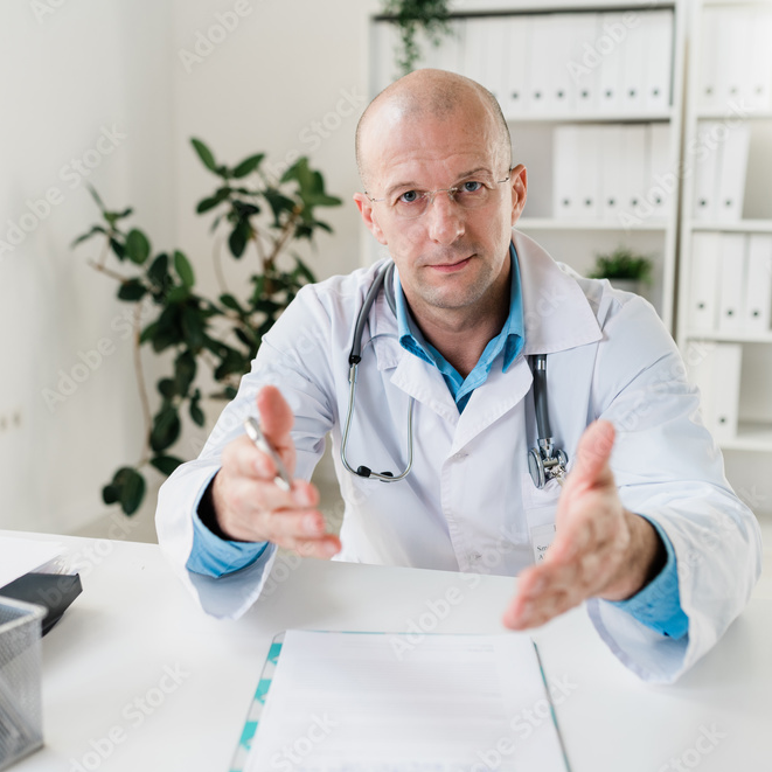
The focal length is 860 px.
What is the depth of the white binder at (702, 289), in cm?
286.3
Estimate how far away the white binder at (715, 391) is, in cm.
291.6
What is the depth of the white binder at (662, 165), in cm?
283.4
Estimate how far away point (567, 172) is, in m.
2.887
